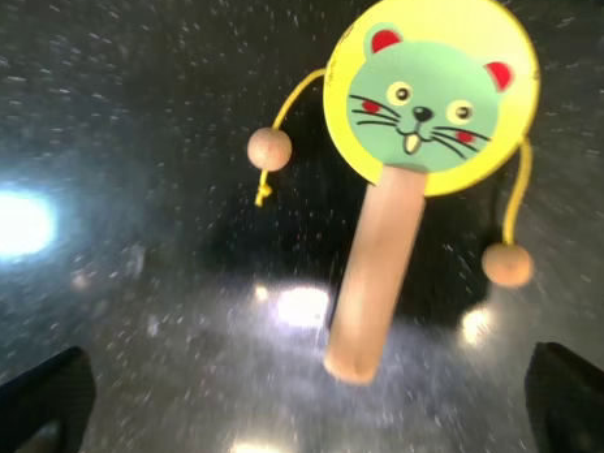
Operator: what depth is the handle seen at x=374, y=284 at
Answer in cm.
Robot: 11.0
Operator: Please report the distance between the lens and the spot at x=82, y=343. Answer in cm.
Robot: 14.4
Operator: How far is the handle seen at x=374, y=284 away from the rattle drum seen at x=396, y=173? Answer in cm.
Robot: 2.8
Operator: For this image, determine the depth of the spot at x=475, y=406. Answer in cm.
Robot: 13.5
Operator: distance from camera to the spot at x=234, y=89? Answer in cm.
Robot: 12.0
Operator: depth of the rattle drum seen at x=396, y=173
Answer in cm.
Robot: 10.6
